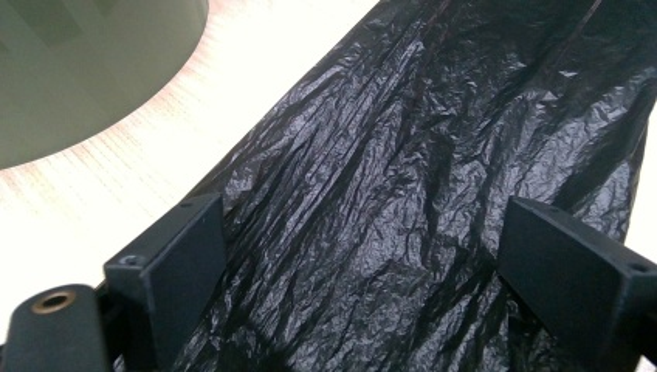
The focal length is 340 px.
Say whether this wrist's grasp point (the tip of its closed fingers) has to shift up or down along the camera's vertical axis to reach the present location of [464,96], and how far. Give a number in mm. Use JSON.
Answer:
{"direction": "up", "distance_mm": 42}

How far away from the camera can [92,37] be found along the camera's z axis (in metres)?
0.103

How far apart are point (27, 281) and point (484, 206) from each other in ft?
0.462

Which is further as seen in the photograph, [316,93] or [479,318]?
[316,93]

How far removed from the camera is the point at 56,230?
0.347 ft

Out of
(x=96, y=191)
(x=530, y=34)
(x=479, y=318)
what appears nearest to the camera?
(x=479, y=318)

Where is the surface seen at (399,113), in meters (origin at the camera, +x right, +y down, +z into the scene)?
(0.027, -0.027, 0.128)

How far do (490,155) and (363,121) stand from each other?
4.7 centimetres

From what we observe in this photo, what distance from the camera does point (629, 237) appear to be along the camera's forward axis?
0.340ft

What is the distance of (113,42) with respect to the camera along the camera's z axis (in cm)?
10.9

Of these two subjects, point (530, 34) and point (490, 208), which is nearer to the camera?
point (490, 208)

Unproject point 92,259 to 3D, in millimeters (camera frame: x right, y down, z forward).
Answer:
(-71, 22, 101)

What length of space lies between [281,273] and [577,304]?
2.79 inches

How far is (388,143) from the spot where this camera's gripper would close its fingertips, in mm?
27

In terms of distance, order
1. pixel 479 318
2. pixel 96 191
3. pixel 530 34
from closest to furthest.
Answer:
pixel 479 318
pixel 96 191
pixel 530 34

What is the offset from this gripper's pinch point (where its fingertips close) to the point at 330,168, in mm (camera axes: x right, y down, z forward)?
(-8, -13, 4)

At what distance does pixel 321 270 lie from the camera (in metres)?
0.101

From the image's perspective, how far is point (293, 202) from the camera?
4.33 inches

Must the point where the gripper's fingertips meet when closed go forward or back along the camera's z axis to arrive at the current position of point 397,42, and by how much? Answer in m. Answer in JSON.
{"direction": "forward", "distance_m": 0.034}

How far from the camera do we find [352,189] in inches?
4.43

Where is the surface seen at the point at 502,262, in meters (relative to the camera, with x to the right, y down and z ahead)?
(0.045, 0.020, 0.086)

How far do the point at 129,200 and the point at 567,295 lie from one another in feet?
0.405

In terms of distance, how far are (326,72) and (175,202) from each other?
0.077 meters

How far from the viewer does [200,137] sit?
124 mm

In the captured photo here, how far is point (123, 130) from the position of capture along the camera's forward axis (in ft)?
0.410

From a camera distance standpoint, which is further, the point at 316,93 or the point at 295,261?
the point at 316,93

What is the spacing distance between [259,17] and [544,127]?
0.429 feet
